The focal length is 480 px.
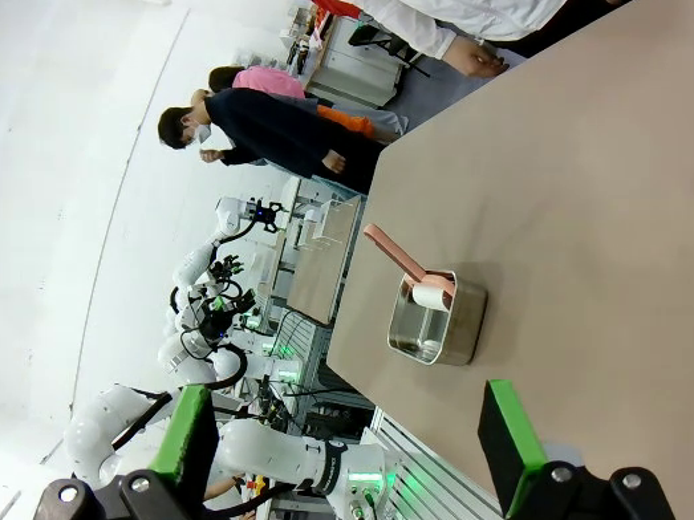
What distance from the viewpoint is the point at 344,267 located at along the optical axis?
204.8 centimetres

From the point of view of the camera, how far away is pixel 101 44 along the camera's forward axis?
359.9cm

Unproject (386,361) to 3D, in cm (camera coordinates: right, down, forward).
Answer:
(7.3, 18.6, 86.8)

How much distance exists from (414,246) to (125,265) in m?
3.505

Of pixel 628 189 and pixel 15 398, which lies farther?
pixel 15 398

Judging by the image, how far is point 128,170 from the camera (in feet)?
12.319

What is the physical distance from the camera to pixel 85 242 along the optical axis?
3658 mm

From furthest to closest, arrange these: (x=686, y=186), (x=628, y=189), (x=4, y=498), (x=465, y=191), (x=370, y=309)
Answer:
(x=4, y=498), (x=370, y=309), (x=465, y=191), (x=628, y=189), (x=686, y=186)

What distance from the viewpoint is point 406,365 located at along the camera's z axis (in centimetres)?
78.7

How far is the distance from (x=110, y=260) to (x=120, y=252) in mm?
106

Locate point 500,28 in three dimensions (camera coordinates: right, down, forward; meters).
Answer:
(0.281, -0.427, 0.788)

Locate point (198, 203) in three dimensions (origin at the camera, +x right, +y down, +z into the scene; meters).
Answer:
(-1.263, -0.482, 3.957)

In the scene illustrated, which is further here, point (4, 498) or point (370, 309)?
point (4, 498)

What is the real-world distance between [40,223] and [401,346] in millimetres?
3879

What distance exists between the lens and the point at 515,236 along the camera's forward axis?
0.590 metres

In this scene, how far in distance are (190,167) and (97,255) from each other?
1.089 meters

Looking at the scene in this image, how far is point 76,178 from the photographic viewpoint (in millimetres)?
3603

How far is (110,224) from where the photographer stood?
3725 mm

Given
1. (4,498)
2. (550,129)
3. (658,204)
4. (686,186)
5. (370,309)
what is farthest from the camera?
(4,498)

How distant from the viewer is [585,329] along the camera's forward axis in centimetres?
43.0

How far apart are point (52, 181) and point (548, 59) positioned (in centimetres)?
404.8

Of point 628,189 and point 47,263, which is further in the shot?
point 47,263

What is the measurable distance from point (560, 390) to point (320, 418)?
7.178 feet
